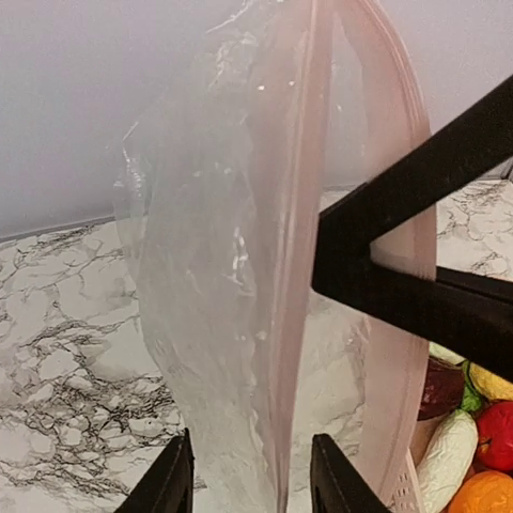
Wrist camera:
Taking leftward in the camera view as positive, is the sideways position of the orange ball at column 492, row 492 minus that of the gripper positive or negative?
Negative.

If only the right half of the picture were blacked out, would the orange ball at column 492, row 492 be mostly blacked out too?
Yes.

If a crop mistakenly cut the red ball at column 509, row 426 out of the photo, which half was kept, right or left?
Left.

